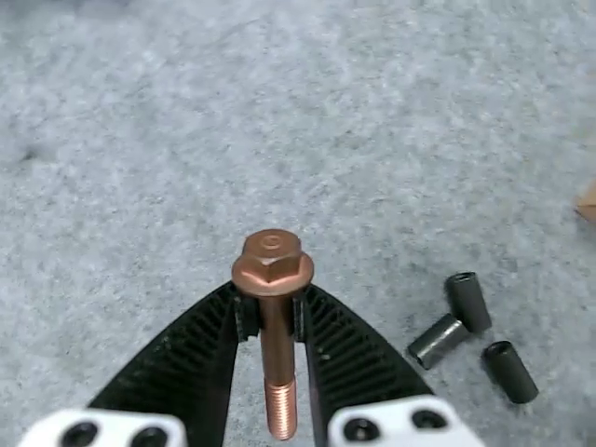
What depth would a depth sensor at the camera report for the bolt located at column 273, row 256? No need to be exact. Tell me briefly.
Answer: About 12 centimetres.
From the camera, how far is the point at column 427, row 281? No need to be exact. Tell me briefly.
Answer: 26 centimetres, roughly.
Along the viewing direction, how far away is the point at column 128, row 132? No need to be exact. Answer in a sentence.
Answer: The depth is 25 centimetres.
What is the depth value of the point at column 565, row 25? No need to be exact. Tell me briefly.
Answer: Around 28 centimetres.
Compare the depth of the point at column 364, row 276 and the point at column 413, row 388; which is closer to the camera? Answer in a sentence.
Answer: The point at column 413, row 388 is closer to the camera.
What's the range from the camera to the point at column 496, row 20? No need to be exact. Tell me briefly.
Answer: Maybe 27 centimetres.
